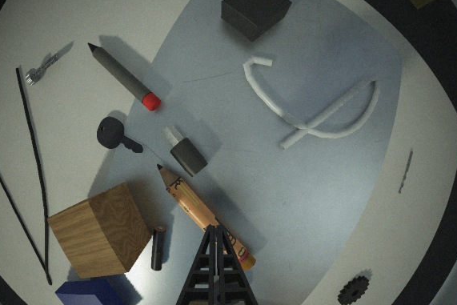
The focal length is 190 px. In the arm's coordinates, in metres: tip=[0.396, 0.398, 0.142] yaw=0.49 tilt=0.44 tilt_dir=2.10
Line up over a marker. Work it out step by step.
Marker: at (202, 213)
Going straight down, the gripper lands at: (216, 201)
Offset right in the picture ≈ -0.011 m
Offset up in the picture ≈ -0.004 m
Picture right, in the arm's axes = (cos(yaw), sin(yaw)) = (cos(0.49), sin(0.49)) = (0.882, 0.471)
Picture up, in the arm's axes = (-sin(yaw), cos(yaw)) = (-0.471, 0.882)
Move = offset right × picture right + offset up × picture up = -0.011 × (0.882, 0.471) + (-0.004) × (-0.471, 0.882) = (-0.008, -0.009) m
Target = tip + move = (0.396, 0.398) + (-0.008, -0.009) = (0.388, 0.389) m
Distance to move = √((-0.008)² + (-0.009)²) = 0.012 m
Already lined up (within 0.02 m)? 0.012 < 0.02, so yes
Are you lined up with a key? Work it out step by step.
Key: at (115, 135)
Going straight down, the gripper lands at: (216, 201)
Offset right in the picture ≈ -0.084 m
Offset up in the picture ≈ 0.055 m
Picture right, in the arm's axes = (cos(yaw), sin(yaw)) = (cos(0.49), sin(0.49)) = (0.882, 0.471)
Picture up, in the arm's axes = (-sin(yaw), cos(yaw)) = (-0.471, 0.882)
Move = offset right × picture right + offset up × picture up = -0.084 × (0.882, 0.471) + 0.055 × (-0.471, 0.882) = (-0.100, 0.009) m
Target = tip + move = (0.396, 0.398) + (-0.100, 0.009) = (0.296, 0.407) m
Distance to move = √((-0.100)² + 0.009²) = 0.100 m
Lined up (within 0.02 m)? 0.100 ≥ 0.02, so no
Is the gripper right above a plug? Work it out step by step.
Plug: at (183, 150)
Going straight down, the gripper lands at: (216, 201)
Offset right in the picture ≈ -0.023 m
Offset up in the picture ≈ 0.042 m
Picture right, in the arm's axes = (cos(yaw), sin(yaw)) = (cos(0.49), sin(0.49)) = (0.882, 0.471)
Picture up, in the arm's axes = (-sin(yaw), cos(yaw)) = (-0.471, 0.882)
Move = offset right × picture right + offset up × picture up = -0.023 × (0.882, 0.471) + 0.042 × (-0.471, 0.882) = (-0.040, 0.026) m
Target = tip + move = (0.396, 0.398) + (-0.040, 0.026) = (0.356, 0.424) m
Distance to move = √((-0.040)² + 0.026²) = 0.048 m
Lined up (within 0.02 m)? 0.048 ≥ 0.02, so no
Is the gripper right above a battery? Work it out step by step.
Battery: at (158, 247)
Going straight down, the gripper lands at: (216, 201)
Offset right in the picture ≈ -0.050 m
Offset up in the picture ≈ -0.039 m
Picture right, in the arm's axes = (cos(yaw), sin(yaw)) = (cos(0.49), sin(0.49)) = (0.882, 0.471)
Picture up, in the arm's axes = (-sin(yaw), cos(yaw)) = (-0.471, 0.882)
Move = offset right × picture right + offset up × picture up = -0.050 × (0.882, 0.471) + (-0.039) × (-0.471, 0.882) = (-0.026, -0.058) m
Target = tip + move = (0.396, 0.398) + (-0.026, -0.058) = (0.370, 0.340) m
Distance to move = √((-0.026)² + (-0.058)²) = 0.064 m
Lined up (within 0.02 m)? 0.064 ≥ 0.02, so no
